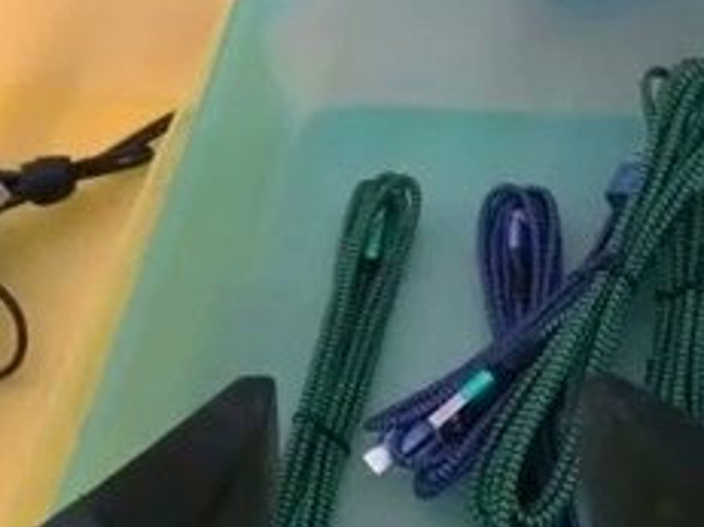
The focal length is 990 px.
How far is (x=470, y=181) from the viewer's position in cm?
37.4

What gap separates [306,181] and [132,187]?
0.07 meters

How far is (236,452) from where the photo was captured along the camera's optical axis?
8.4 centimetres

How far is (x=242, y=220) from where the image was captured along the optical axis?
35.6 centimetres

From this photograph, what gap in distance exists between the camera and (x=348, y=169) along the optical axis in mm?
386

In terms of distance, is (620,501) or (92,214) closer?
(620,501)

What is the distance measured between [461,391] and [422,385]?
0.122 feet

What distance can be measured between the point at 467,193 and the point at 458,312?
51mm

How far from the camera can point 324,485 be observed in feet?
1.00

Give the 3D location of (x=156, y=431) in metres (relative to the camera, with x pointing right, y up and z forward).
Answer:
(-0.061, -0.053, 0.310)

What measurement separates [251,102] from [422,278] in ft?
0.29

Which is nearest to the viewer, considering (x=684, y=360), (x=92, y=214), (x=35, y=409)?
(x=684, y=360)

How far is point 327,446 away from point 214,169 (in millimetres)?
100

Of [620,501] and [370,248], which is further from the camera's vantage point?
[370,248]

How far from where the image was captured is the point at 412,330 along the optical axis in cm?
34.3

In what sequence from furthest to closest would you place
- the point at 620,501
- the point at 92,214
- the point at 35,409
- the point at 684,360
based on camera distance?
the point at 92,214, the point at 35,409, the point at 684,360, the point at 620,501

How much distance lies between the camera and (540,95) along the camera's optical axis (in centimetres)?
37.7

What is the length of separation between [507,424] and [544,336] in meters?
0.03

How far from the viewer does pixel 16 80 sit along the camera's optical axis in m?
0.45

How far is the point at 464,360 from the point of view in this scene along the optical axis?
0.33 m

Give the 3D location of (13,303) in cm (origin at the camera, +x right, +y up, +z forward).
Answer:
(-12.8, -1.5, 37.2)

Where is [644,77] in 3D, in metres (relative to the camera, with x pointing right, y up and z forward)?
(0.102, 0.065, 0.344)
